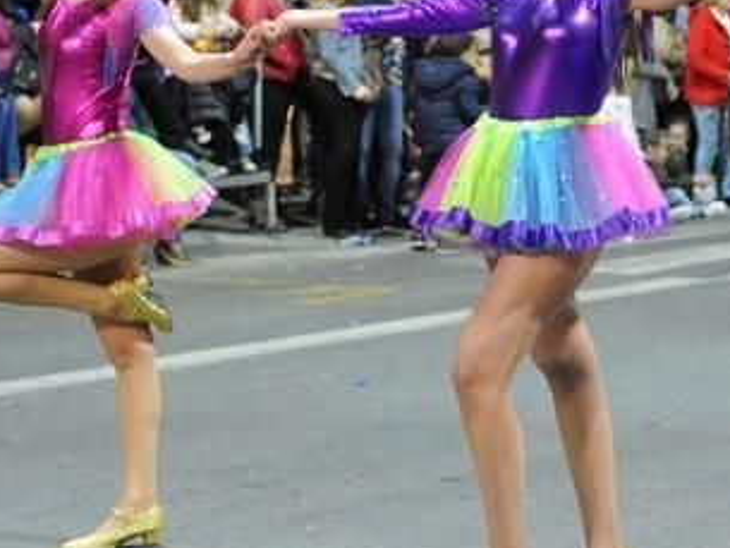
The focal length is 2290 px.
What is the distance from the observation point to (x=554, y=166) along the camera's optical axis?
20.4 ft

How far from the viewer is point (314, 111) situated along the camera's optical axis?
17.0 m

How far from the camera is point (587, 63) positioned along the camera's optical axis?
628cm

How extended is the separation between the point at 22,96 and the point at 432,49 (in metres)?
3.06

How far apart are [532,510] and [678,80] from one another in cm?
1190

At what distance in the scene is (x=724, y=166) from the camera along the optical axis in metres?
18.8

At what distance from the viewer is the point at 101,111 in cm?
753

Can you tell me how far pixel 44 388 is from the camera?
1036 centimetres

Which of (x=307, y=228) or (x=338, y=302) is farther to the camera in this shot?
(x=307, y=228)

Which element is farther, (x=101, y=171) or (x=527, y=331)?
(x=101, y=171)

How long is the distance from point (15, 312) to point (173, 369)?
268cm

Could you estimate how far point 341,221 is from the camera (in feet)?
55.1

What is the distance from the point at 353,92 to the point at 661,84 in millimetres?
3354

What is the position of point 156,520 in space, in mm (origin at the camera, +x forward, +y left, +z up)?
(7377, 655, -780)

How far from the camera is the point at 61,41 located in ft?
24.7

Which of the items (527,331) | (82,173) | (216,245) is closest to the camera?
(527,331)

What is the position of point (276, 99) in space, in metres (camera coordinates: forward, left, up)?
(17.46, 0.67, 1.32)

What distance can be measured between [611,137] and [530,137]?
9.6 inches

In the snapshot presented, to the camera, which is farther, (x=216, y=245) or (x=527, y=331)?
(x=216, y=245)

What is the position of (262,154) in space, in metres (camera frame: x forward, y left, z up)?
(17.43, 0.77, 0.91)

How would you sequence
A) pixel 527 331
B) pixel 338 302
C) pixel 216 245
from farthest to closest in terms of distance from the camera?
pixel 216 245
pixel 338 302
pixel 527 331

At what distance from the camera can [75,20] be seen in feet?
24.7

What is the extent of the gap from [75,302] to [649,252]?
8.34 m
